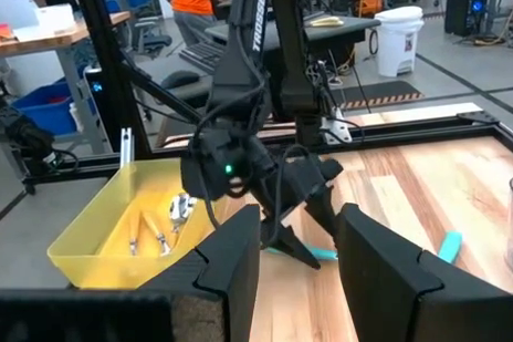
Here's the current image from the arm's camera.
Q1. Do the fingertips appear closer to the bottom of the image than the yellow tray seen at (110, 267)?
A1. no

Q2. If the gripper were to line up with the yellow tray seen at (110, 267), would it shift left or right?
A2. left

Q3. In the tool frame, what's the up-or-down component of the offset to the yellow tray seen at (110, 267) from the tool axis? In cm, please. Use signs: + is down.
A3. 23.9

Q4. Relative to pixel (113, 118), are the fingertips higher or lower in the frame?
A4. lower

